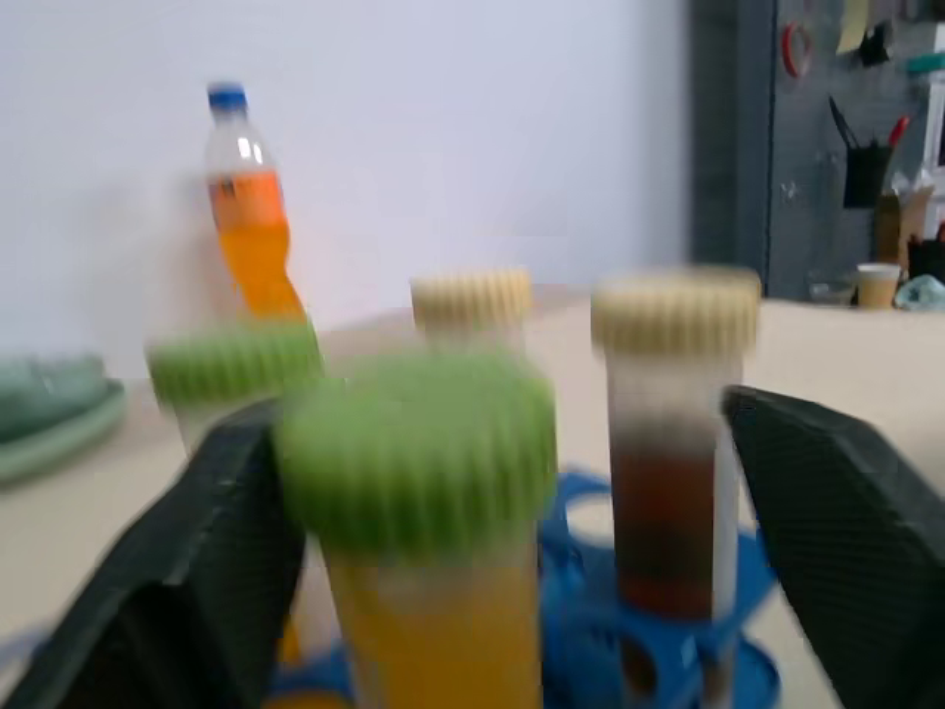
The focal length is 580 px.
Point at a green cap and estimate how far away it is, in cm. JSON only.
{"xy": [421, 457], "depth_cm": 6.6}
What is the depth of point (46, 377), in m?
0.42
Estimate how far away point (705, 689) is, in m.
0.13
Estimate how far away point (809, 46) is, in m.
1.00
